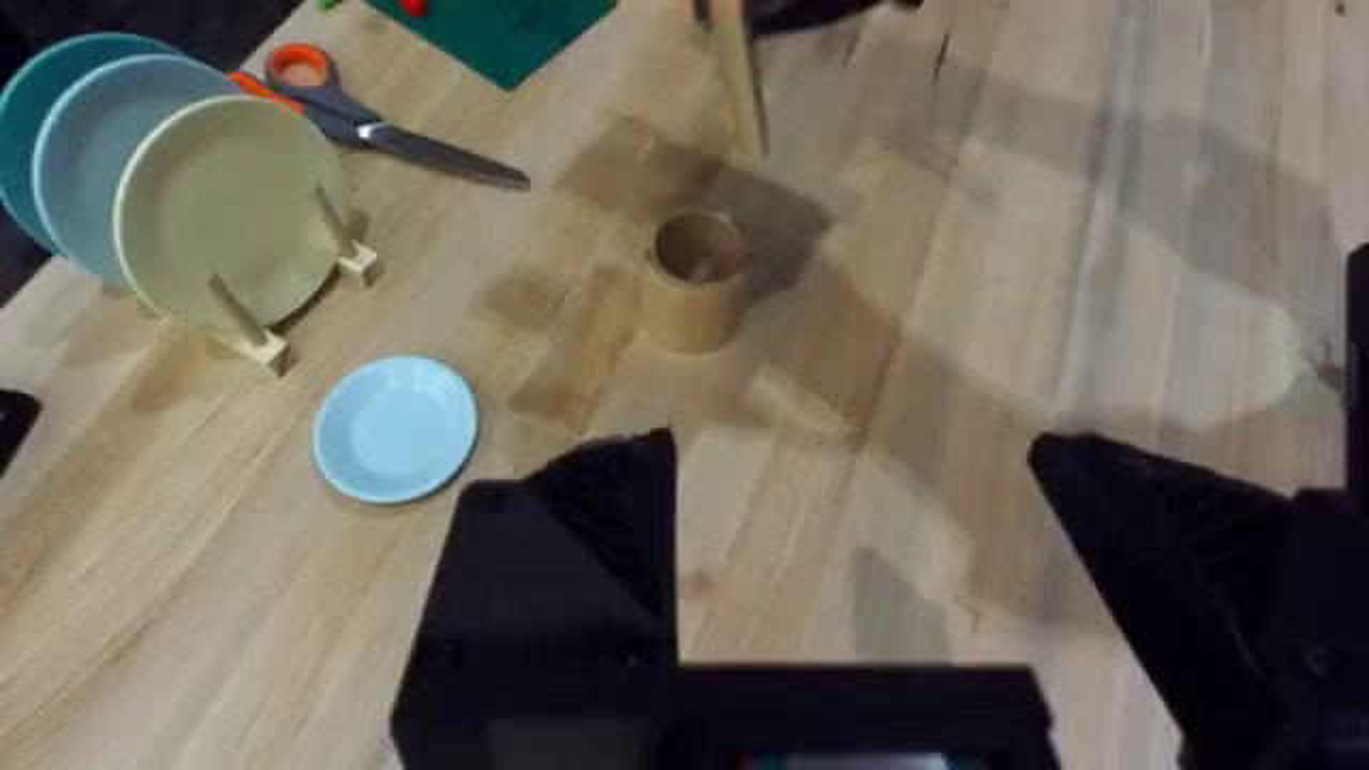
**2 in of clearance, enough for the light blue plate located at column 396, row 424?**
no

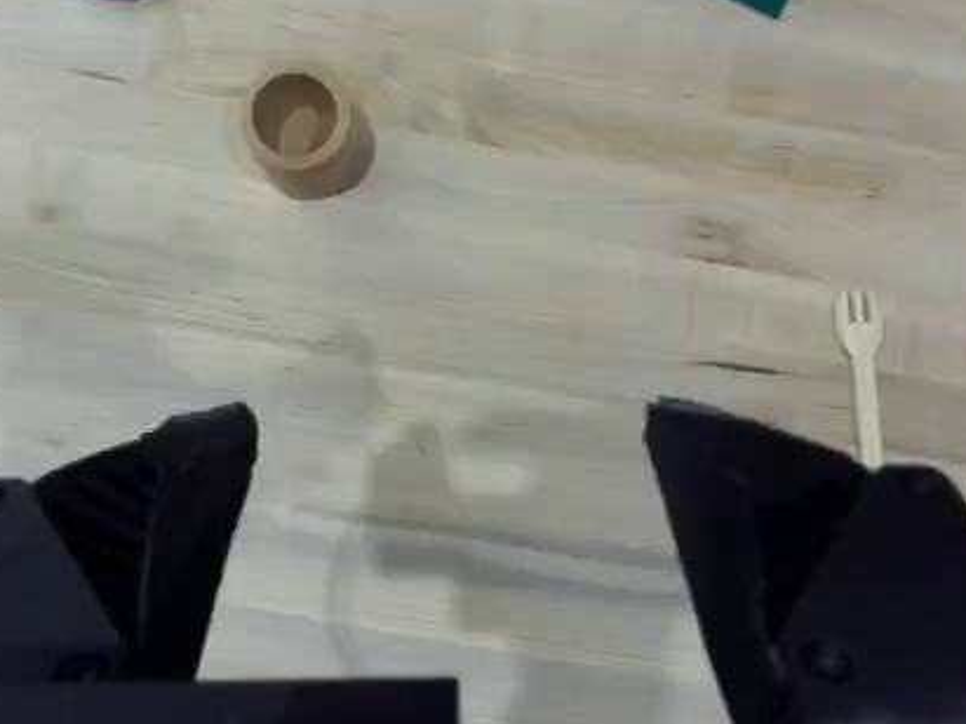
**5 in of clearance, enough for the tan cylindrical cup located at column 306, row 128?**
yes

